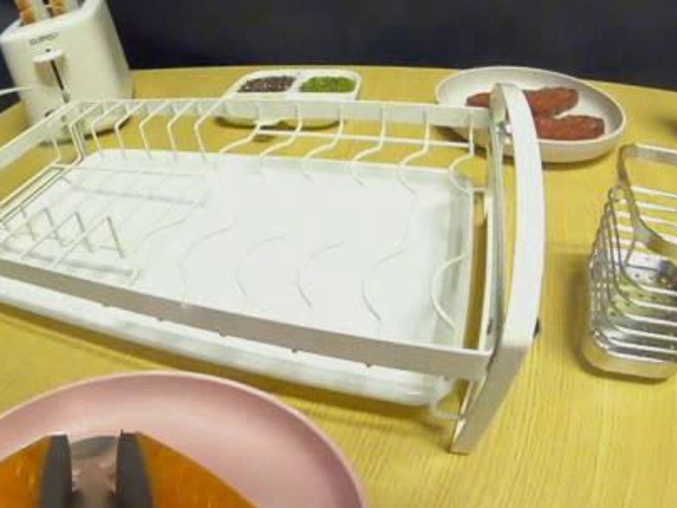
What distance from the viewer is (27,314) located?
311 millimetres

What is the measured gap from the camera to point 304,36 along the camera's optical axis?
74.3cm

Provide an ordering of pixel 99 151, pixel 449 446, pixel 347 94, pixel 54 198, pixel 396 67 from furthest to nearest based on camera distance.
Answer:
1. pixel 396 67
2. pixel 347 94
3. pixel 99 151
4. pixel 54 198
5. pixel 449 446

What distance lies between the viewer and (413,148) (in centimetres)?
46.5

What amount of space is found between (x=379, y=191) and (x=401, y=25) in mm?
444

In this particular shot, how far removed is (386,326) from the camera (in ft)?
0.97

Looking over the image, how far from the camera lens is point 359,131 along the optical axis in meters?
0.51

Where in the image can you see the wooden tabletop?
(607, 503)

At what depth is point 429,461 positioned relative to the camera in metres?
0.23

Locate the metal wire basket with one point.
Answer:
[664,260]

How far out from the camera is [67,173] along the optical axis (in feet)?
1.50

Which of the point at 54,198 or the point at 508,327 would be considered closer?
the point at 508,327

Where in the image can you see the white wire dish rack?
(220, 243)

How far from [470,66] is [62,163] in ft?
1.88

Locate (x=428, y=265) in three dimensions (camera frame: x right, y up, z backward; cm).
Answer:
(5.6, -0.8, -33.3)

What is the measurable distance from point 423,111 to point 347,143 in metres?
0.11

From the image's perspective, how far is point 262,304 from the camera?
314mm

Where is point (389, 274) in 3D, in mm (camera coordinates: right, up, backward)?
(31, -14, -330)

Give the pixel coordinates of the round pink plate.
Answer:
(262, 445)

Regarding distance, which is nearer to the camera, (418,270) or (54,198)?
(418,270)

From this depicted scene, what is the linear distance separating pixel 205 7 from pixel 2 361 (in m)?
0.67
